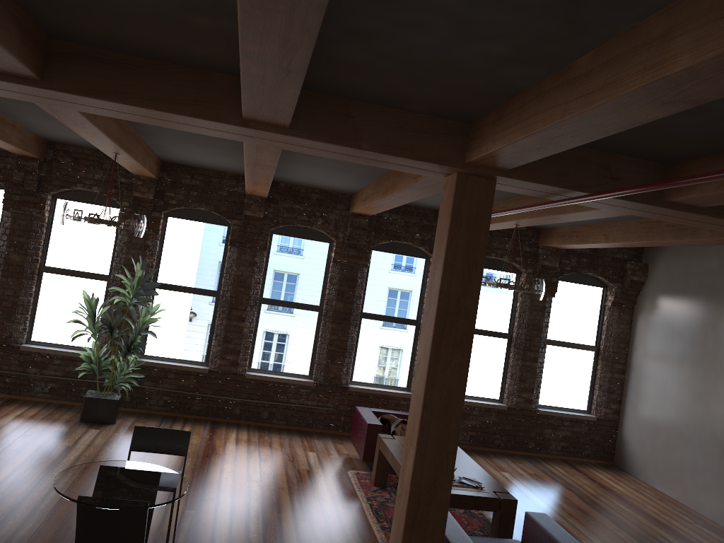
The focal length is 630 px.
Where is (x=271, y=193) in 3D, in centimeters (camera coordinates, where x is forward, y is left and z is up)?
(876, 127, 69)

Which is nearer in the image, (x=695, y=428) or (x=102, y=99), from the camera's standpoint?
(x=102, y=99)

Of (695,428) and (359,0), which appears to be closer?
(359,0)

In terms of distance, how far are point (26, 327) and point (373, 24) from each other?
24.3 ft

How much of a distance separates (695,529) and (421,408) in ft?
16.4

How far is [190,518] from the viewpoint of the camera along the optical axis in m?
5.36

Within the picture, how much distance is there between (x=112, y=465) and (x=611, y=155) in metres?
3.82

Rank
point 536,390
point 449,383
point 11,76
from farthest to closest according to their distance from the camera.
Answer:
point 536,390, point 449,383, point 11,76

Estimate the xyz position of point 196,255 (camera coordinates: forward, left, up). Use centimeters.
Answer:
(879, 232, -18)

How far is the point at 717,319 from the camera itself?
803 cm

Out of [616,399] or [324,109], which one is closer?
[324,109]

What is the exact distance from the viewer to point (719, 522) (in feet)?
24.5

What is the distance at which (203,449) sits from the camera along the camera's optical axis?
287 inches

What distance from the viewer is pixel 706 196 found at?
158 inches

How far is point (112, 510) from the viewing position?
10.9ft

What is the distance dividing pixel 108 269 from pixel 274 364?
8.64ft

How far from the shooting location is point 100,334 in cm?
792

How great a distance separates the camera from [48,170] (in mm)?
8242

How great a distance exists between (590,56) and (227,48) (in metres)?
1.88

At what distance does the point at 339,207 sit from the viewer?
29.3 ft

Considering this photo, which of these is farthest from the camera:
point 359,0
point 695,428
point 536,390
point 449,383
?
point 536,390

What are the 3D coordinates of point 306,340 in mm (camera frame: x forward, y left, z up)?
(9012, 799, -1408)

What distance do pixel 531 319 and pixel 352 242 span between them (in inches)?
118
